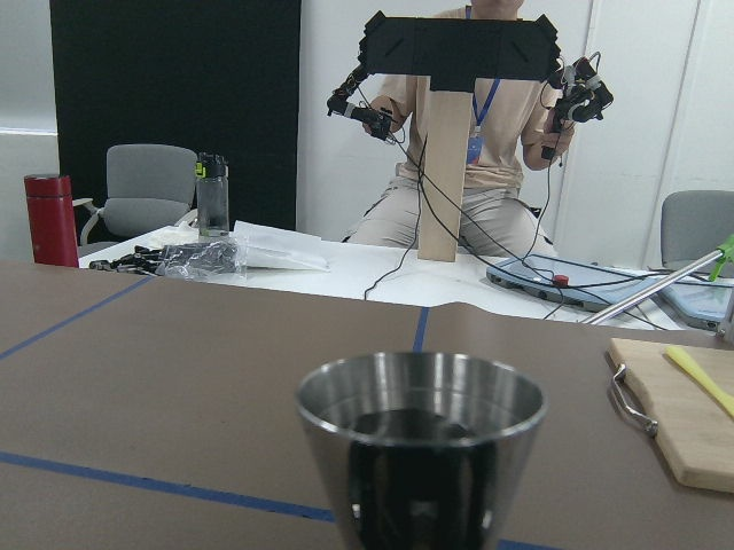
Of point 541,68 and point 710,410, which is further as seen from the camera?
point 541,68

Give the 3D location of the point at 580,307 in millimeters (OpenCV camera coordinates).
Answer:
(415, 58, 1039)

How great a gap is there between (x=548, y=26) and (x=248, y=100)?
1622 millimetres

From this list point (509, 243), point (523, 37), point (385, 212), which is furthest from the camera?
point (385, 212)

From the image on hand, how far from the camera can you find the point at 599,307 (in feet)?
3.307

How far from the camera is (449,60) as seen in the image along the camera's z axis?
3.855ft

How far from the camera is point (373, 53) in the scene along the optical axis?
1203 millimetres

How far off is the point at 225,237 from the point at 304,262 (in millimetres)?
178

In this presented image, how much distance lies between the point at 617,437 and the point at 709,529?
0.104 meters

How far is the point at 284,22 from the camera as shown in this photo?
2.321m

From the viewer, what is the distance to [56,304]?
663 millimetres

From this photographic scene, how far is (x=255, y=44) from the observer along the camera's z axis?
235.5 centimetres

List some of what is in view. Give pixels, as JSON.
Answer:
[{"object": "small steel cup", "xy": [420, 440]}]

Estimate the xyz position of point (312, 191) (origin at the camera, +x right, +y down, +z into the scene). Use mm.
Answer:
(-271, -423, 2619)

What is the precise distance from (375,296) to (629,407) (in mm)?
622

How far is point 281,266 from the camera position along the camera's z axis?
1.163m

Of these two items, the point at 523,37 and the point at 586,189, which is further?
the point at 586,189

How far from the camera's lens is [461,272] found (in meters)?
1.231
